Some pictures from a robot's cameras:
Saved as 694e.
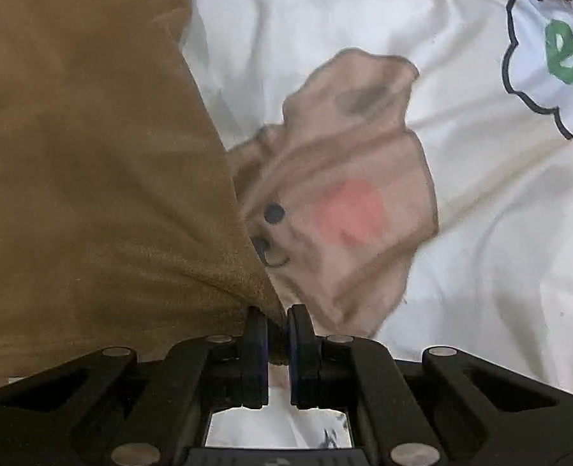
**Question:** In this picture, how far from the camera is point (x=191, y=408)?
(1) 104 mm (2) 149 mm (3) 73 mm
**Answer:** 3

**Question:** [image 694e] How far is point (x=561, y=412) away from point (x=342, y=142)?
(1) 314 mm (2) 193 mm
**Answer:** 2

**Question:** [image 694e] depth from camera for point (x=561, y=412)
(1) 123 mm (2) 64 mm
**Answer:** 2

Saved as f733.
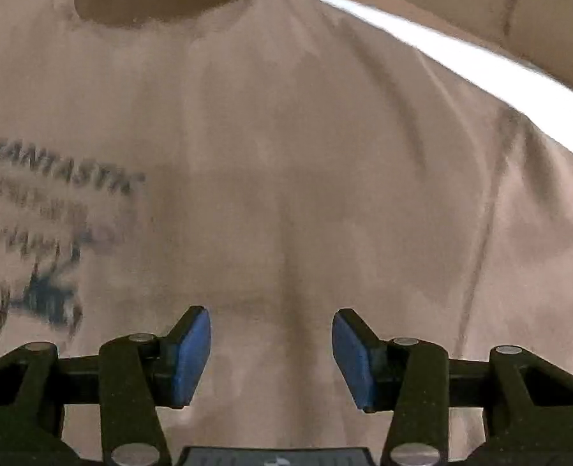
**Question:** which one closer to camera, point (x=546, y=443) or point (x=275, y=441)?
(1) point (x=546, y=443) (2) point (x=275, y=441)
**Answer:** 1

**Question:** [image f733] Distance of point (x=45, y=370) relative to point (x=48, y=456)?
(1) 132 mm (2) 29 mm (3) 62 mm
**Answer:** 2

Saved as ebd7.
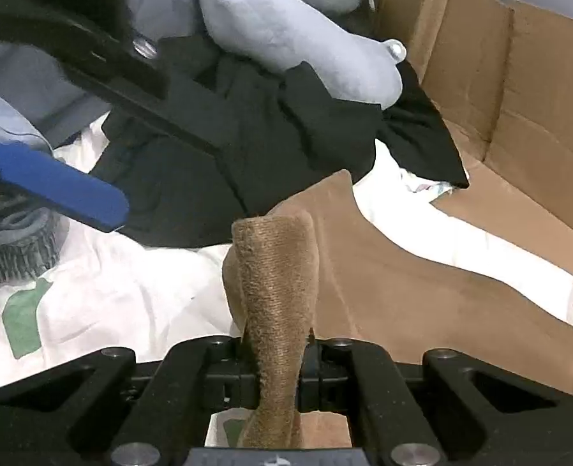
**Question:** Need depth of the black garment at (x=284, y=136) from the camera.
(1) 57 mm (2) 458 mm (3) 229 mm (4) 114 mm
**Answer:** 2

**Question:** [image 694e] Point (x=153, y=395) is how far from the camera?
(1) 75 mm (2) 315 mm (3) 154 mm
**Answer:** 1

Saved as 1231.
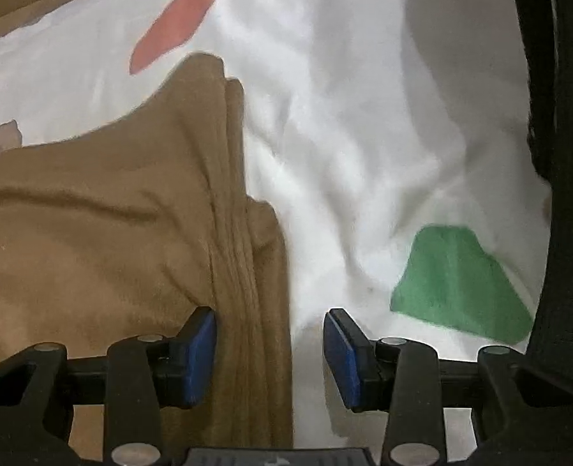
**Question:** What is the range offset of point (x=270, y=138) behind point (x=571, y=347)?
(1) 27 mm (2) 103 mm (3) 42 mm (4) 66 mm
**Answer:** 2

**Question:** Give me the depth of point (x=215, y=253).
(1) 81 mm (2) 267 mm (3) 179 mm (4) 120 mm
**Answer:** 3

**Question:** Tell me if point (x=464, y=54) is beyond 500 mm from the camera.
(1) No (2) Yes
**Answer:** 1

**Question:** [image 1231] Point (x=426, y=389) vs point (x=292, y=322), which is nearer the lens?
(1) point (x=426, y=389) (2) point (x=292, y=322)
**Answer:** 1

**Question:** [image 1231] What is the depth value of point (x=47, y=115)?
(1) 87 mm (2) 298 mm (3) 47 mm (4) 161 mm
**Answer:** 2

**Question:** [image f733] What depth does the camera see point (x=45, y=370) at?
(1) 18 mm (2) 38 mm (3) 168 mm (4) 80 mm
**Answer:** 4

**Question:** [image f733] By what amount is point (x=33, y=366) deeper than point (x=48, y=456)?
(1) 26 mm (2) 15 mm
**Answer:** 1

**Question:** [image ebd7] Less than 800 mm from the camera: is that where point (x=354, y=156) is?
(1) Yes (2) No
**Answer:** 1

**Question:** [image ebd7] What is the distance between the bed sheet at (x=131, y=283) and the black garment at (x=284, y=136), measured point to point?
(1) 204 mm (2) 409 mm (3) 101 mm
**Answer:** 1

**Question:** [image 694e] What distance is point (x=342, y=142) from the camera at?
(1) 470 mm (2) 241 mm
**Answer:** 2

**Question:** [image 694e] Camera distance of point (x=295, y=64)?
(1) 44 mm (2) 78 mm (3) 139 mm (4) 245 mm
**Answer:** 4

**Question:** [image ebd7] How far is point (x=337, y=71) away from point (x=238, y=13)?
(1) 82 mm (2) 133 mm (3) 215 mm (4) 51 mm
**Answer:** 2

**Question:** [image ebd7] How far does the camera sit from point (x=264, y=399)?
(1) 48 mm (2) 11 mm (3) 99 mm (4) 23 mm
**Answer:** 3

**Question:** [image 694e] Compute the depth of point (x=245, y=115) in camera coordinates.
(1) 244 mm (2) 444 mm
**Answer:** 1

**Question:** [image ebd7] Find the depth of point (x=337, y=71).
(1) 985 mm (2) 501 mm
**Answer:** 2

